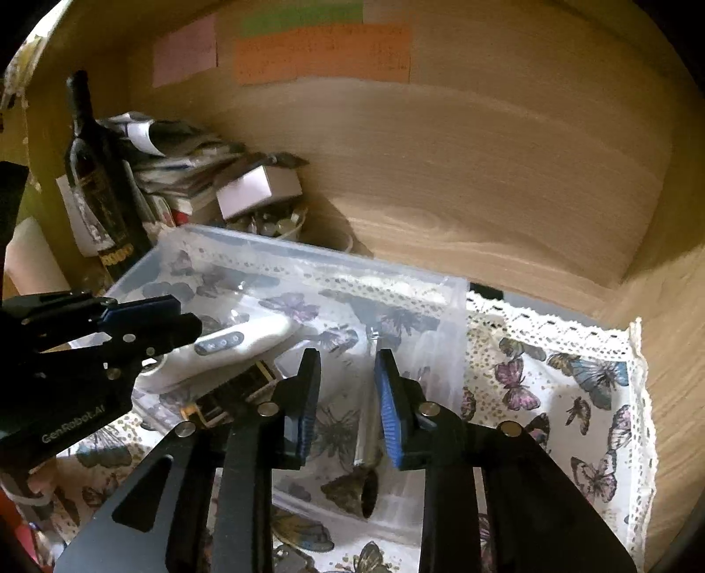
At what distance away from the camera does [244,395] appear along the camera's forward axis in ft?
0.567

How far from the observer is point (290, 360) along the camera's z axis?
21.0 cm

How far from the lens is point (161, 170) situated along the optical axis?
0.223 meters

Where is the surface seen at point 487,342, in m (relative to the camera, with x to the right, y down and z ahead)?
(0.130, 0.046, 0.223)

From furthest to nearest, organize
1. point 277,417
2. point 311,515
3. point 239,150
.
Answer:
1. point 239,150
2. point 311,515
3. point 277,417

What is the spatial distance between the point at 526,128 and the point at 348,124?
0.181 meters

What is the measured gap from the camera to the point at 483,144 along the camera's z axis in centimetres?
21.0

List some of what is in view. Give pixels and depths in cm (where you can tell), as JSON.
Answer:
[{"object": "lace-edged cloth", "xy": [573, 375]}, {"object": "clear plastic bin", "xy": [454, 335]}, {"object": "yellow-and-black toy", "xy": [234, 388], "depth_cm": 17.6}, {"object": "dark wine bottle", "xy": [97, 176]}, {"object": "metal rod", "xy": [368, 423]}, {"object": "white box", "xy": [256, 190], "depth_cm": 25.0}]

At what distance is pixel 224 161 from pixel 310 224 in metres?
0.132

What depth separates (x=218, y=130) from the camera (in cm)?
28.8

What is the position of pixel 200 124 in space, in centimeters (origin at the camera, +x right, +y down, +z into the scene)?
(-20.0, -23.1, 28.4)

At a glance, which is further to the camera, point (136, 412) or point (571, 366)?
point (571, 366)

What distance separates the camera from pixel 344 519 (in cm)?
12.4

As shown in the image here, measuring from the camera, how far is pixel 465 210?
0.859 feet

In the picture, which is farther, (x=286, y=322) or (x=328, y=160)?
(x=328, y=160)

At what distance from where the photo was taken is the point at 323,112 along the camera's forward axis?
0.796 feet

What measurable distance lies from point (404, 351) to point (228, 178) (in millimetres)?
240

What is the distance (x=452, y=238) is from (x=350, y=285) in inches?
5.11
